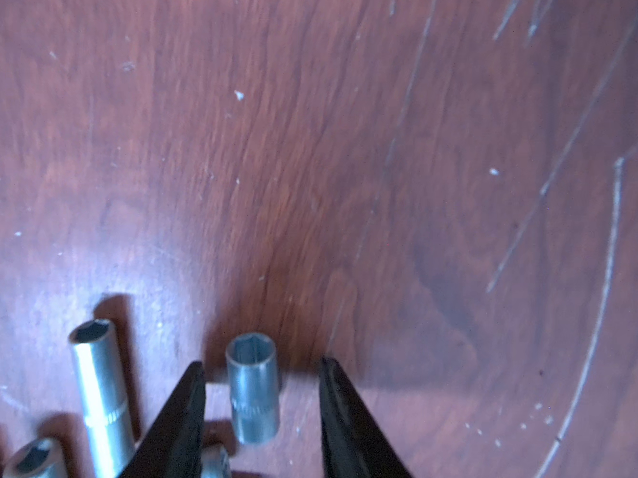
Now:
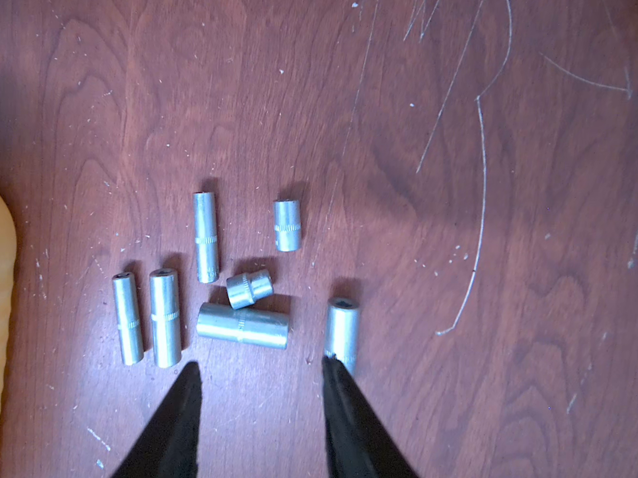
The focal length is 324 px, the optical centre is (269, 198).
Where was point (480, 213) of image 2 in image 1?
[584, 357]
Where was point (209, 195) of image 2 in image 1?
[104, 340]
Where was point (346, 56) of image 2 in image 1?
[374, 68]
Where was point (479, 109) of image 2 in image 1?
[617, 183]
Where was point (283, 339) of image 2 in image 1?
out of view
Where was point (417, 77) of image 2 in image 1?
[510, 118]
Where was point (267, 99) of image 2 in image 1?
[210, 151]
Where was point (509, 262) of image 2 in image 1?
[616, 428]
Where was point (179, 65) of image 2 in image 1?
[18, 72]
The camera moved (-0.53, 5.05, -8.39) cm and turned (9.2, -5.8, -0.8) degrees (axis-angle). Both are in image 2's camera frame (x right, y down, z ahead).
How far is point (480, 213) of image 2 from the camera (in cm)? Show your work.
Match in image 1: (584, 357)
Lens distortion: small, but non-square pixels can throw off triangulation
Estimated depth ≈ 15.9 cm
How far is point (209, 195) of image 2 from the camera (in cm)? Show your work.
Match in image 1: (104, 340)
Lens distortion: small, but non-square pixels can throw off triangulation
Estimated depth ≈ 16.8 cm
